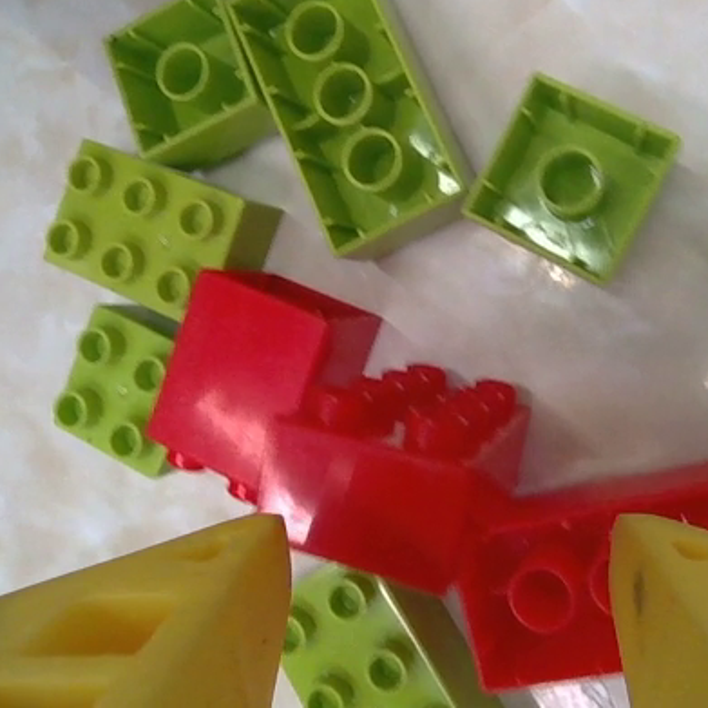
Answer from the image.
Q1. Is the lime green brick @ (138, 227) inside 6 centimetres of the manipulator's finger tips?
A1. no

